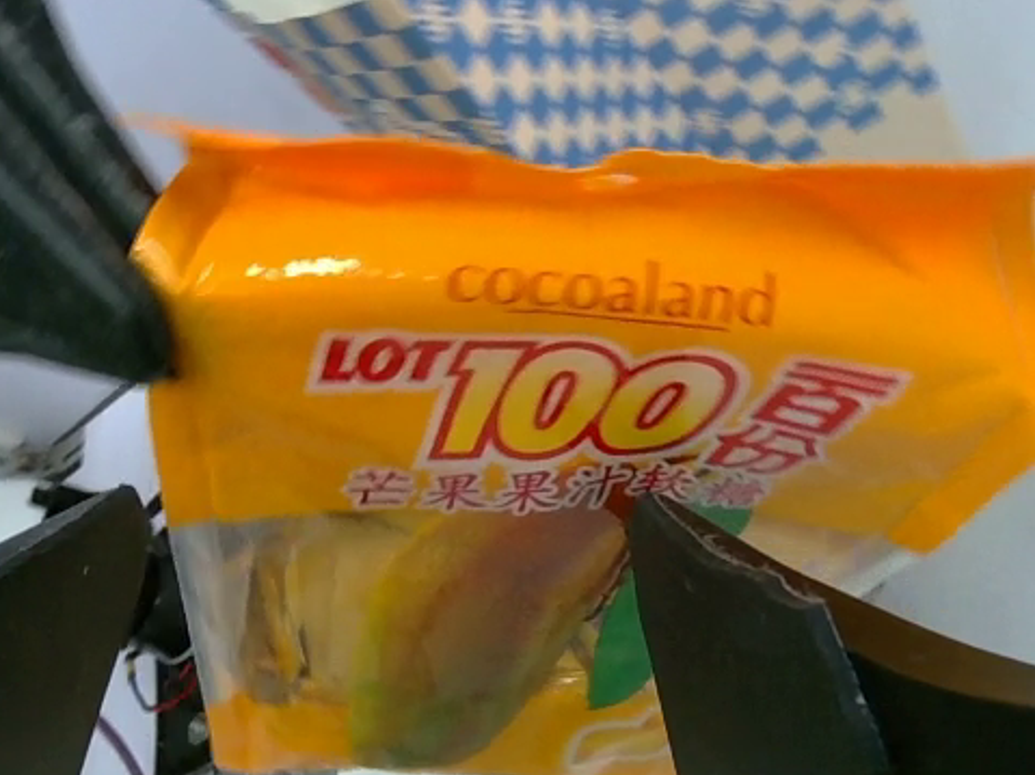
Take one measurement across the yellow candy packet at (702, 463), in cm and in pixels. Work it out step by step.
Physical size ≈ 14.2 cm
Edge pixels: (156, 451), (1020, 471)
Size in pixels = sqrt((1020 - 156)^2 + (471 - 451)^2) = 864 px
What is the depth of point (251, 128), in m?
0.664
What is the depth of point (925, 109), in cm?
31.6
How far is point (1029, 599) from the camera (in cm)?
30.4
